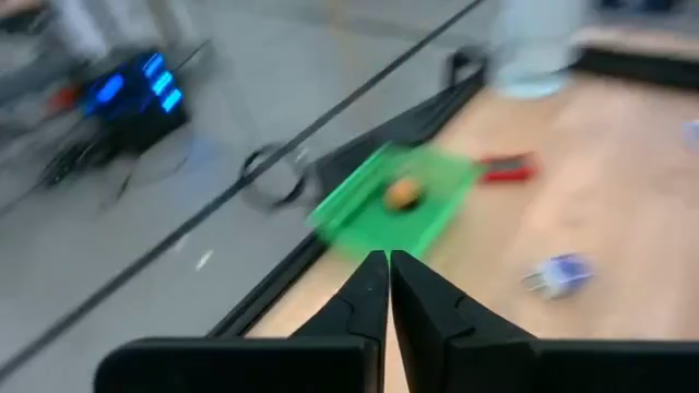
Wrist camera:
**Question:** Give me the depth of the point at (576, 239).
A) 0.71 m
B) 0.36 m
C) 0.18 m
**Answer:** B) 0.36 m

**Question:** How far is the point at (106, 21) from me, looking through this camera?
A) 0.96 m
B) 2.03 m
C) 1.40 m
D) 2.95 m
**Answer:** B) 2.03 m

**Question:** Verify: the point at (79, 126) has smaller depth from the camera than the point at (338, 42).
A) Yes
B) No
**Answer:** A) Yes

